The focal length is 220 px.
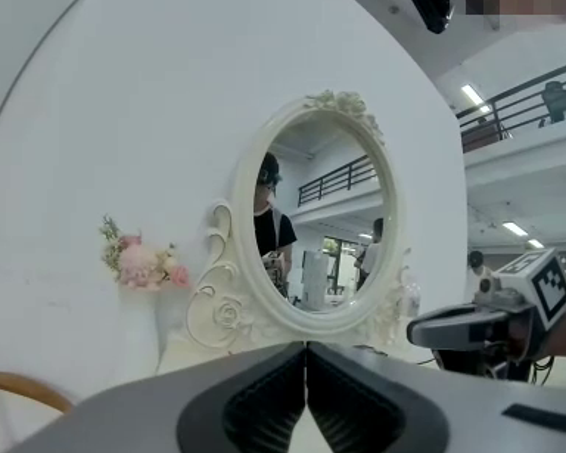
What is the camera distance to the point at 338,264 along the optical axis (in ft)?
2.053

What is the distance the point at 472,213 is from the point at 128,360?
517.2 cm

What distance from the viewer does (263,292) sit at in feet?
1.580

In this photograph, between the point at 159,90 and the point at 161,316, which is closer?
the point at 161,316

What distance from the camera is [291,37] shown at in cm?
63.4

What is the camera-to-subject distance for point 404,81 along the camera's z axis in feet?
2.880

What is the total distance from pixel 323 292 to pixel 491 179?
132.28 inches

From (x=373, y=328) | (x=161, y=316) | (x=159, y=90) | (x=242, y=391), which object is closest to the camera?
(x=242, y=391)

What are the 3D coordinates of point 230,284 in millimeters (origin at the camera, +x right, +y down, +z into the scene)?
(-114, 124, 470)

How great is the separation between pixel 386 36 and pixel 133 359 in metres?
1.596

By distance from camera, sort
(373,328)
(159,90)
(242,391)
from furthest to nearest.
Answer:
(373,328)
(159,90)
(242,391)

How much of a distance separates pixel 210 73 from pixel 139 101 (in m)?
0.196

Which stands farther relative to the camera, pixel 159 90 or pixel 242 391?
pixel 159 90

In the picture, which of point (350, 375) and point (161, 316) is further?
point (161, 316)

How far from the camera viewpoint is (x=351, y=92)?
62.3cm

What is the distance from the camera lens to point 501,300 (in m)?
0.180

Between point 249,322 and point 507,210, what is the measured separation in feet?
16.198

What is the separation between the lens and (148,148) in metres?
0.466

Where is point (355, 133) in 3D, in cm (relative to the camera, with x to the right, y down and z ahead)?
(23.5, -30.8, 67.8)

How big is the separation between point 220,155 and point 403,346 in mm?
723

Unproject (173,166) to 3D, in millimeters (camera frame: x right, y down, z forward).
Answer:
(-248, -136, 475)

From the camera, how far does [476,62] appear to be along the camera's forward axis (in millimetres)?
2784

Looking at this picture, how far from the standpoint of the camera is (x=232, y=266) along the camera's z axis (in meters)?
0.470
